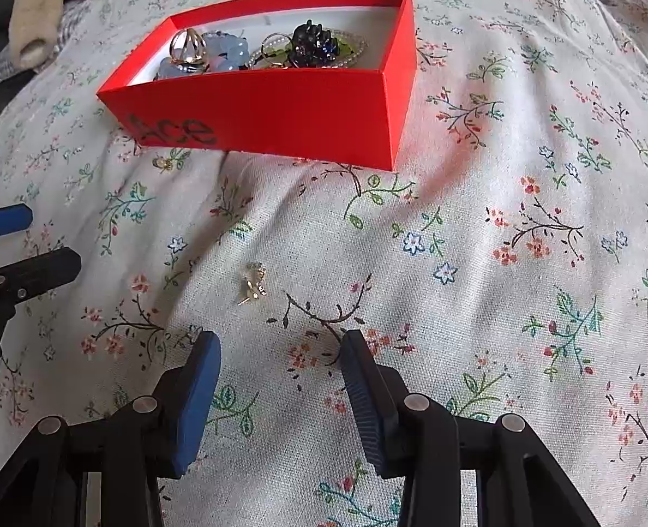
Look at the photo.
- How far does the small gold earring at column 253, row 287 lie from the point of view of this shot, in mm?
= 139
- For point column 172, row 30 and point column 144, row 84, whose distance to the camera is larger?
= point column 172, row 30
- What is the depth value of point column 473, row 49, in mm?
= 191
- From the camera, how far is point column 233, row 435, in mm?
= 111
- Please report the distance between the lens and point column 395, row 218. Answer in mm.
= 145
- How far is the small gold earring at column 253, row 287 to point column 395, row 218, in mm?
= 68
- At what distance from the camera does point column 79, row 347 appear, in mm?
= 140
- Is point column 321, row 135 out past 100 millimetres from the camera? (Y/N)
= Y.
